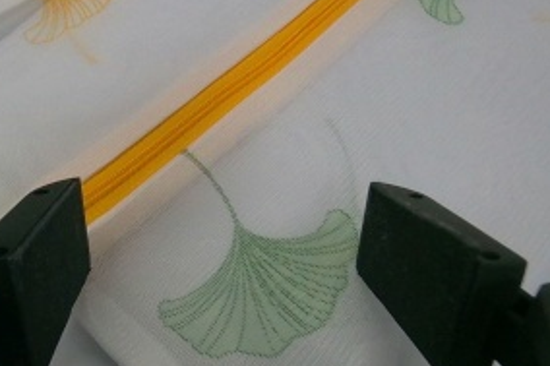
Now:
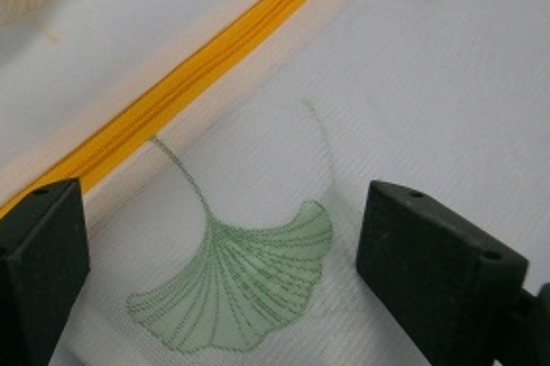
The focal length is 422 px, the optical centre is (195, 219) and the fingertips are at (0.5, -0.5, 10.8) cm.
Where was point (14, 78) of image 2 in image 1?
[54, 93]
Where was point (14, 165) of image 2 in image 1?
[54, 175]
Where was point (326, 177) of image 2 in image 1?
[350, 188]
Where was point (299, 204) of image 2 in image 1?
[324, 214]
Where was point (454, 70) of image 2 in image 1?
[471, 92]
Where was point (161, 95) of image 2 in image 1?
[192, 112]
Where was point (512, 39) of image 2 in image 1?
[527, 65]
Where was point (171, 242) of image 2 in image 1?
[202, 250]
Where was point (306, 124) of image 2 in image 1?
[329, 142]
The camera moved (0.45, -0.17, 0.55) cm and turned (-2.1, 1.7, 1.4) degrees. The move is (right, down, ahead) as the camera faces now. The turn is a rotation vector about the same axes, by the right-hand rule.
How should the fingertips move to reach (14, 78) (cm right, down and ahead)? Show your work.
In image 1: (54, 93)
Lens distortion: small
Corrected for the turn = (54, 93) rotated by (2.1, -1.7, -1.4) degrees = (35, 78)
Shift in x = 35 − 14 = 21 px
Pixels from centre = 35 − 195 = -160 px
Depth = (focal length × move right − pixels from centre × move ahead) ÷ shift = (422 × 0.45 − (-160) × 0.55) ÷ 21 = (189.9 − (-88)) ÷ 21 = 277.9 ÷ 21 = 13.2 cm
Right of the camera = (x − centre x) × depth ÷ focal length = (14 − 195) × 13.2 ÷ 422 = -5.7 cm
Down from the camera = (y − centre y) × depth ÷ focal length = (78 − 219) × 13.2 ÷ 422 = -4.4 cm
Offset = (right, down, depth) − fingertips = (-5.7, -4.4, 13.2) − (0.5, -0.5, 10.8) = (-6.2, -3.9, 2.4) cm
Would the fingertips close on that exact spot? no
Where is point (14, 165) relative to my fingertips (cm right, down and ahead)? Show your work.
In image 1: (54, 175)
Lens distortion: small
Corrected for the turn = (54, 175) rotated by (2.1, -1.7, -1.4) degrees = (38, 162)
Shift in x = 38 − 14 = 24 px
Pixels from centre = 38 − 195 = -157 px
Depth = (focal length × move right − pixels from centre × move ahead) ÷ shift = (422 × 0.45 − (-157) × 0.55) ÷ 24 = (189.9 − (-86.35)) ÷ 24 = 276.25 ÷ 24 = 11.5 cm
Right of the camera = (x − centre x) × depth ÷ focal length = (14 − 195) × 11.5 ÷ 422 = -4.9 cm
Down from the camera = (y − centre y) × depth ÷ focal length = (165 − 219) × 11.5 ÷ 422 = -1.5 cm
Offset = (right, down, depth) − fingertips = (-4.9, -1.5, 11.5) − (0.5, -0.5, 10.8) = (-5.4, -1.0, 0.7) cm
Would the fingertips close on that exact spot? no
